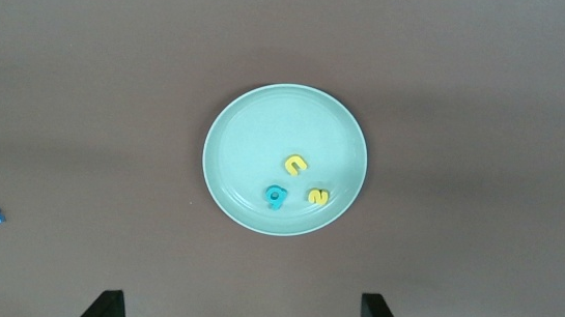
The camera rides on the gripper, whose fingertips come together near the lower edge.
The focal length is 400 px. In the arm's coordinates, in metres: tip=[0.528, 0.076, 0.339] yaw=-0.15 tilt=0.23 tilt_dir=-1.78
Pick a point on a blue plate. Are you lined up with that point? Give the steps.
Blue plate: at (274, 123)
Spot straight below the gripper: (264, 110)
Gap right in the image ≈ 0.011 m
Gap up in the image ≈ -0.018 m
Image right, in the arm's axes = (cos(yaw), sin(yaw)) = (cos(-0.15), sin(-0.15)) = (0.989, -0.149)
Image up, in the arm's axes = (-sin(yaw), cos(yaw)) = (0.149, 0.989)
Move = gap right · image right + gap up · image up = 0.011 · (0.989, -0.149) + (-0.018) · (0.149, 0.989) = (0.008, -0.019) m
New position = tip + move = (0.528, 0.076) + (0.008, -0.019) = (0.536, 0.057) m
Distance to move = √(0.008² + (-0.019)²) = 0.021 m
Lined up (within 0.02 m)? 0.021 ≥ 0.02, so no
